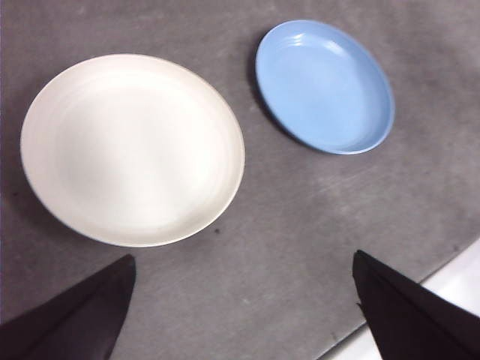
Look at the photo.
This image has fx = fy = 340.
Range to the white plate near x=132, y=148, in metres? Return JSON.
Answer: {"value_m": 0.346}
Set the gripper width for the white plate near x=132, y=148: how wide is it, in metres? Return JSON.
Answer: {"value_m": 0.206}
